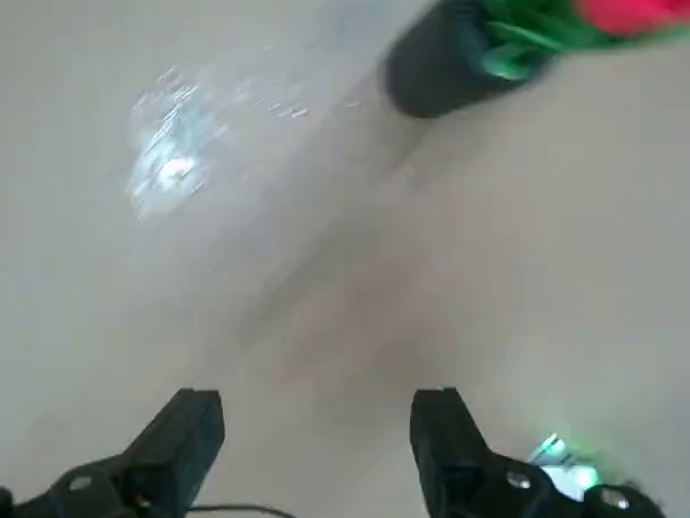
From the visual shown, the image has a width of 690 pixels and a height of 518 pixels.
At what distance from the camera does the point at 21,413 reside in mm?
463

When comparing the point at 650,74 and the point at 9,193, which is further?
the point at 650,74

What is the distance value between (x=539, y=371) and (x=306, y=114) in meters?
0.448

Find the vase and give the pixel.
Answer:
(444, 60)

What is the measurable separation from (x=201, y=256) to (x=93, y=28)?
240 millimetres

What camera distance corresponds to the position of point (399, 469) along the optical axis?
57.2 cm

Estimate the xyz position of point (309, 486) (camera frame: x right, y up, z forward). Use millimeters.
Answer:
(-45, -284, 549)

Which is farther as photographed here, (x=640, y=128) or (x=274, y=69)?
(x=640, y=128)

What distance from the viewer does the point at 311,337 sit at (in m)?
0.517

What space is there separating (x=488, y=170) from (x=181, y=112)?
13.82 inches

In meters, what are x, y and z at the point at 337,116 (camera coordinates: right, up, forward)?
(-0.008, 0.155, 0.481)

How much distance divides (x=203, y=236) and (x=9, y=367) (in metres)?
0.238

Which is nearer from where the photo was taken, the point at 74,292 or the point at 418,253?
the point at 74,292

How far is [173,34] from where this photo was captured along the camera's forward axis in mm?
434

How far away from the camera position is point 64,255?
17.58 inches

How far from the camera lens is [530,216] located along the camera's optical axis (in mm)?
552

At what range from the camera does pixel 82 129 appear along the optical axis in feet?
1.415

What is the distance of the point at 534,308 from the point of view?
576 millimetres
